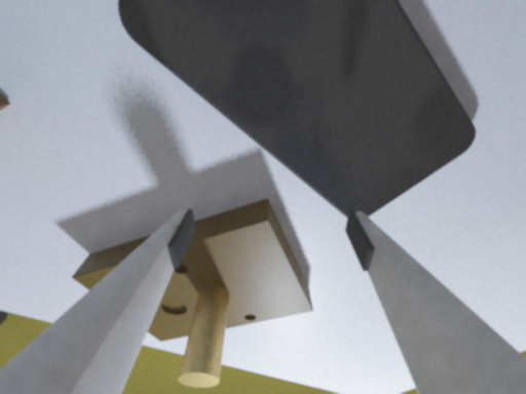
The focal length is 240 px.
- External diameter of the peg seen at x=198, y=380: 2.2 centimeters
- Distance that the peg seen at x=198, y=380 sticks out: 5.0 centimeters
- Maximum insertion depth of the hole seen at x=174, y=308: 0.3 centimeters
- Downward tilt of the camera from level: 55°
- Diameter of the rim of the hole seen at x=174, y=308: 1.9 centimeters
